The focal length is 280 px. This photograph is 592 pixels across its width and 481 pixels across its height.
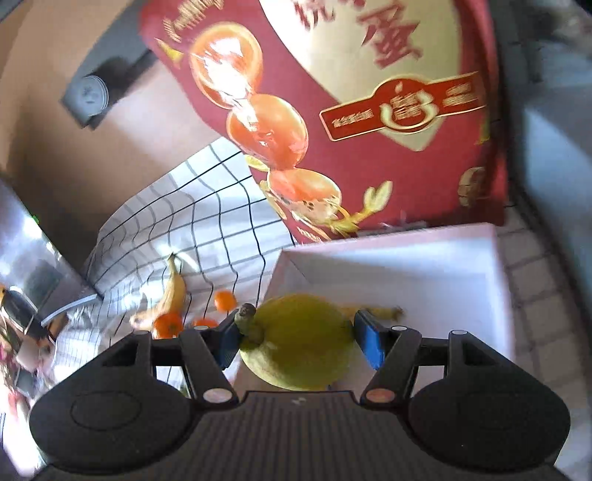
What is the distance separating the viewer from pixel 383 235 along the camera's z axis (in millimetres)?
219

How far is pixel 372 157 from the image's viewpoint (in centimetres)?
19.0

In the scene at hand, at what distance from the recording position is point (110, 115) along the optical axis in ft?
0.972

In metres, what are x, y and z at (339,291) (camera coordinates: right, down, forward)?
(0.040, 0.041, 0.271)

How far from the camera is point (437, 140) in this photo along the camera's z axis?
0.533 ft

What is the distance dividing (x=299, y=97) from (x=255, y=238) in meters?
0.231

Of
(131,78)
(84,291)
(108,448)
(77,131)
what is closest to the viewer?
(108,448)

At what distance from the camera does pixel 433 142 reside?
0.541 feet

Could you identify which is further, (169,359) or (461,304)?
(461,304)

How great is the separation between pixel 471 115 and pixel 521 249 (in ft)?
0.484

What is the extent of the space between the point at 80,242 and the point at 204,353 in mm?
659

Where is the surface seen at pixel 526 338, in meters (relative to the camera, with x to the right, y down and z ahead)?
(0.188, 0.073, 0.161)

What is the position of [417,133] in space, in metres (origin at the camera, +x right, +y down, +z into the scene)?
(0.080, -0.079, 0.164)

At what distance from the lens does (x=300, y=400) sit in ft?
0.178

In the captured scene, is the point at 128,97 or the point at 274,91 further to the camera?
the point at 128,97

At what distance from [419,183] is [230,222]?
26.6cm

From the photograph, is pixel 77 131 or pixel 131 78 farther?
pixel 77 131

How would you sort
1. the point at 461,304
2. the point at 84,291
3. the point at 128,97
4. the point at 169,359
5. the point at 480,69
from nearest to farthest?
the point at 169,359, the point at 480,69, the point at 461,304, the point at 128,97, the point at 84,291

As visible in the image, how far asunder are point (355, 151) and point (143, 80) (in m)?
0.285

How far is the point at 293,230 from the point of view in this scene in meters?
0.342

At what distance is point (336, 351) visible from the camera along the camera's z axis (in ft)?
0.382

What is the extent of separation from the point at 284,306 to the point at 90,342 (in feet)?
1.872

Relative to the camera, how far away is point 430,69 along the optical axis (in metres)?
0.128
